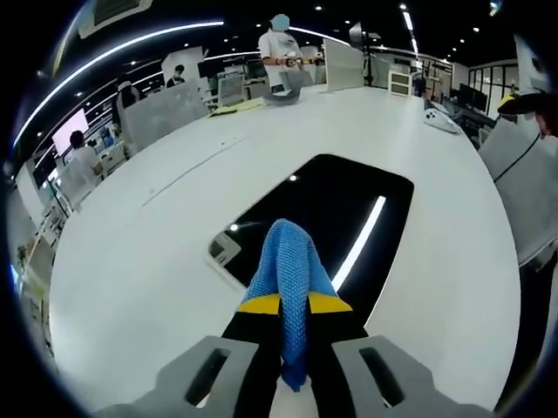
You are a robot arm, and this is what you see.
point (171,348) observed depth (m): 0.10
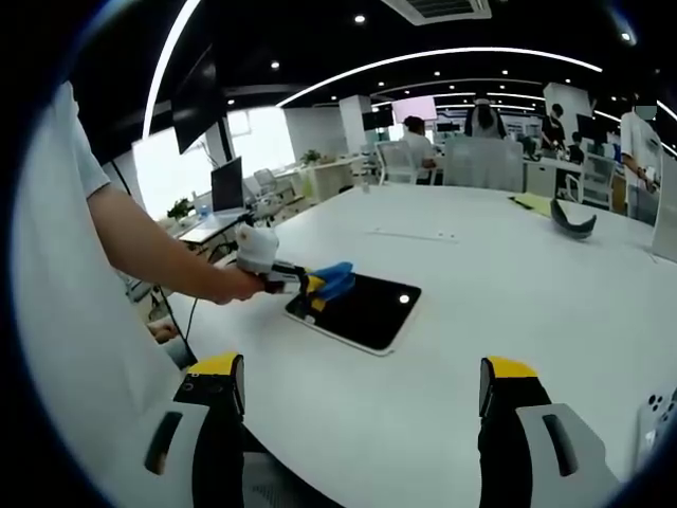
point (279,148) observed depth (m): 4.78
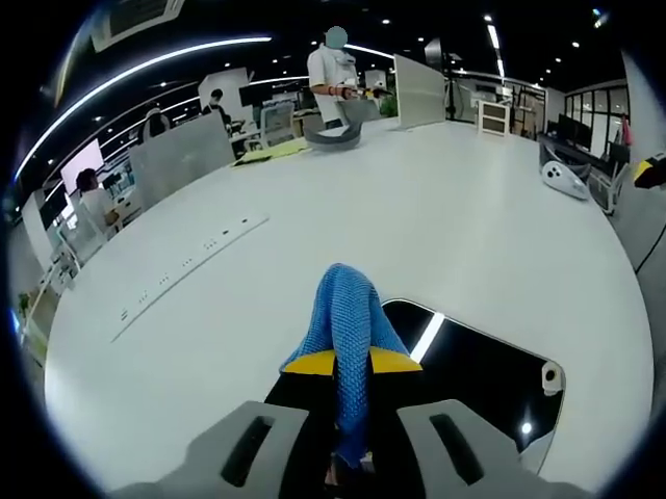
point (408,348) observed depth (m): 0.13
